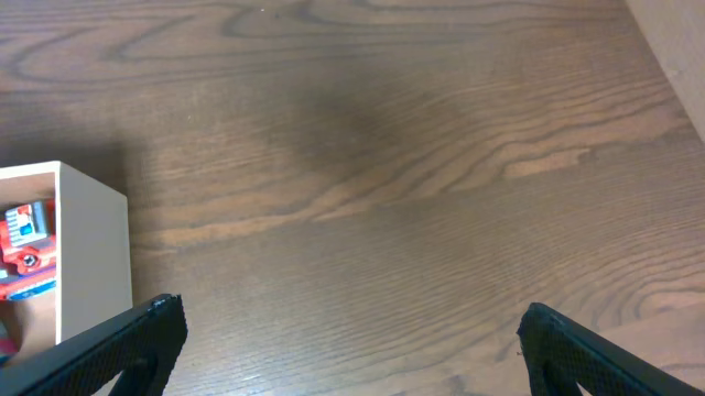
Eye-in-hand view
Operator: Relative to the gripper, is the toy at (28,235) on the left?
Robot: yes
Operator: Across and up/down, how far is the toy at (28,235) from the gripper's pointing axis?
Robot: left by 24.5 centimetres / down by 6.8 centimetres
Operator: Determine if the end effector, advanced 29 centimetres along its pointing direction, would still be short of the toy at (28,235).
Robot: no
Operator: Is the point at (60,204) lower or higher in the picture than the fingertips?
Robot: higher
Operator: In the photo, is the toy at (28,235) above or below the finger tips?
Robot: above
